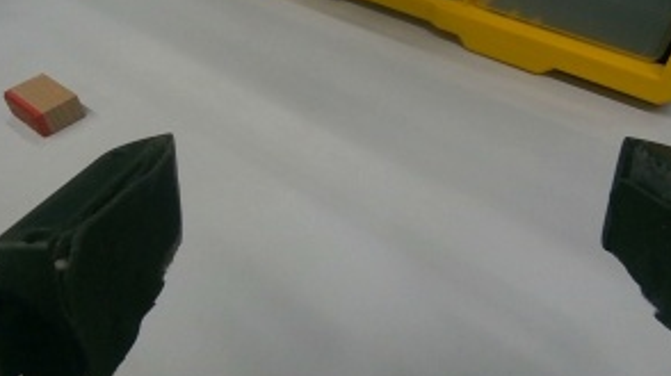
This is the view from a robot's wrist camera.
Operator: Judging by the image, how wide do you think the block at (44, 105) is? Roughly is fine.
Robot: roughly 1 inch
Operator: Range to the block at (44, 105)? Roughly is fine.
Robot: Roughly 10 inches from the viewpoint.
